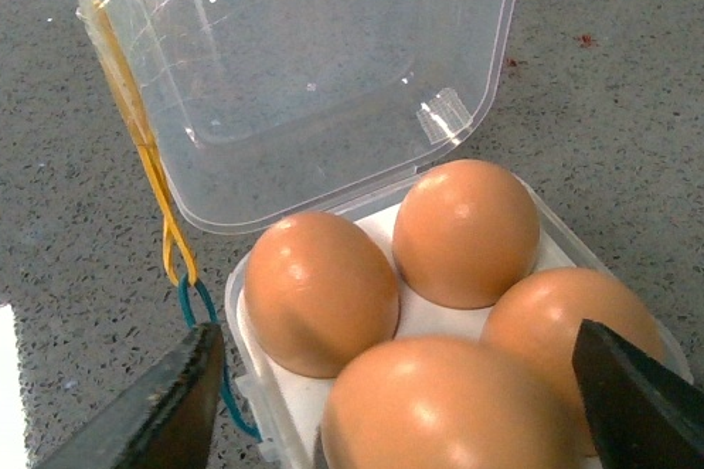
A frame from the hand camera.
Please say distance from gripper finger tip until the egg at (449, 447).
2.1 cm
